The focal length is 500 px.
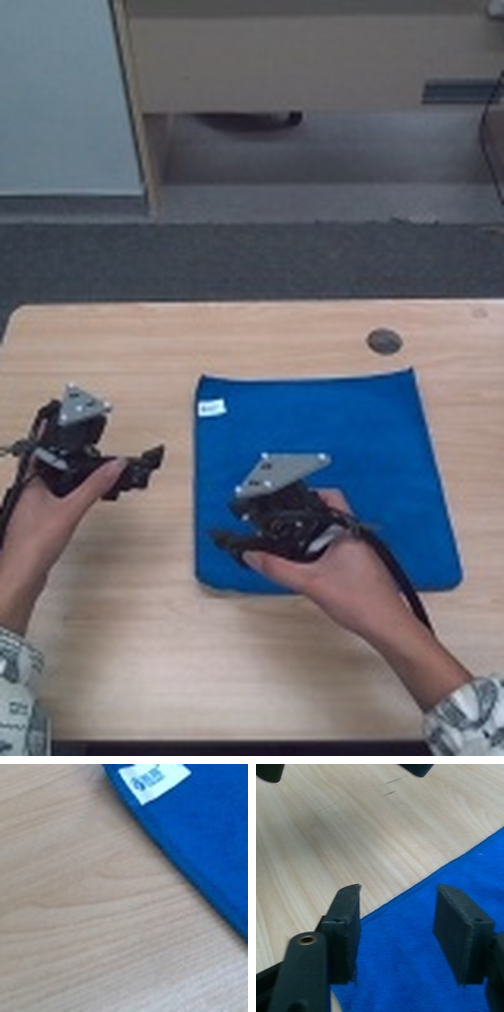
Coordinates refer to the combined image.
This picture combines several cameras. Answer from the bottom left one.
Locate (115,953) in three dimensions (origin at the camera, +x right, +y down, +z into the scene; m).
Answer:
(-0.004, 0.025, 0.187)

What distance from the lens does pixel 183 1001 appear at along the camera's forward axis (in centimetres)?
17.8

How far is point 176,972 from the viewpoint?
0.604 ft

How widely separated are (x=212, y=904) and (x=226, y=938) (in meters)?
0.015

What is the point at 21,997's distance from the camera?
174 millimetres

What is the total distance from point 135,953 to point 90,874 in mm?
41

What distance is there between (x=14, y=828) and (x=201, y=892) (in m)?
0.086

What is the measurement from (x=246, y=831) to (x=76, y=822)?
7.7 centimetres

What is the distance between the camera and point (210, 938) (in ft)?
0.636

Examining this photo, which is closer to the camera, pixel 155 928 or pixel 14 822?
pixel 155 928

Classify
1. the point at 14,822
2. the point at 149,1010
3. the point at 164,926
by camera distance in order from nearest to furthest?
the point at 149,1010 → the point at 164,926 → the point at 14,822

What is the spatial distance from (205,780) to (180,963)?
97mm

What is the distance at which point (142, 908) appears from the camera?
7.83 inches

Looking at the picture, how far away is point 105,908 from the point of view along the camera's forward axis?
0.648 feet

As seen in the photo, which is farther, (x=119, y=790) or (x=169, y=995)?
(x=119, y=790)

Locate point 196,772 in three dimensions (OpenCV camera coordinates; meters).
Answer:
(0.035, -0.057, 0.242)

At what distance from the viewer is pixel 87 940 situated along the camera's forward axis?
18.9cm

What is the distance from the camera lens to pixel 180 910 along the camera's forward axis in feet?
0.656

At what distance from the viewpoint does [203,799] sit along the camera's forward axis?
0.763 ft

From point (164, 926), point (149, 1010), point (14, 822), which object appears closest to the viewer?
point (149, 1010)

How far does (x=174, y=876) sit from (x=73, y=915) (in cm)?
4.6

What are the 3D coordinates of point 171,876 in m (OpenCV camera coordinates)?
(0.020, -0.005, 0.209)
